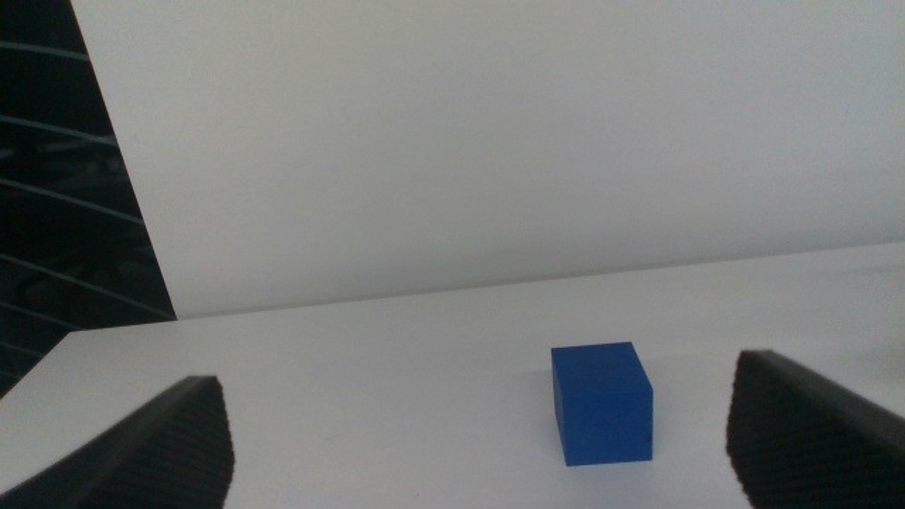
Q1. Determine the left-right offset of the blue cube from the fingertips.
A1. 7.8 cm right

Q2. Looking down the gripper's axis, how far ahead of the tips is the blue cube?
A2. 19.6 cm

